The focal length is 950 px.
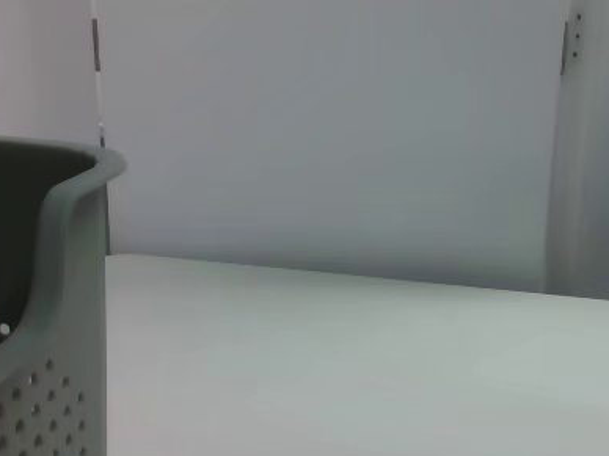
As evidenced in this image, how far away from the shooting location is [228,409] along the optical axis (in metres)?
0.566

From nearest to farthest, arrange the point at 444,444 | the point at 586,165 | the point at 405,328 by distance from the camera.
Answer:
the point at 444,444 < the point at 405,328 < the point at 586,165

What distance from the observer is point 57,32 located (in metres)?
0.781

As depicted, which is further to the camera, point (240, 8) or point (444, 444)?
point (240, 8)

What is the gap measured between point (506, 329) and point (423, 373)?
104mm

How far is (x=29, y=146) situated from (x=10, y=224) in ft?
0.105

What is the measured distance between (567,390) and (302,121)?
13.24 inches

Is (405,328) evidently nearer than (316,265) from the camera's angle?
Yes

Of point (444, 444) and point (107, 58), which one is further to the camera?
point (107, 58)

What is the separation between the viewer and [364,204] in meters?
0.820

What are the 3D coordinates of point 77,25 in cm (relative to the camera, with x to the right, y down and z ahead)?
(-18.6, -16.7, 80.8)

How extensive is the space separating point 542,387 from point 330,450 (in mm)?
158

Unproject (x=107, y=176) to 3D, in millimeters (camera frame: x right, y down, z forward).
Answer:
(-62, -16, 305)

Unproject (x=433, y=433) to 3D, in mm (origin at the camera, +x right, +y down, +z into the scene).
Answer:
(74, 117, 538)

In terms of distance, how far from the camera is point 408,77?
78.6 cm

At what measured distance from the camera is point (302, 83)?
2.639 feet

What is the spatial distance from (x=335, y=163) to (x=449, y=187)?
0.099 m

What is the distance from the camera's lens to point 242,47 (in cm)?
80.7

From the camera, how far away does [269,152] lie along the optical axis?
0.825 m

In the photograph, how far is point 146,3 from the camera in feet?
2.669

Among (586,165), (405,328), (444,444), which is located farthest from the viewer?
(586,165)

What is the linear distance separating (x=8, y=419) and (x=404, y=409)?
0.336 metres

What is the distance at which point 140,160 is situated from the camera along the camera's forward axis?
85.0 cm
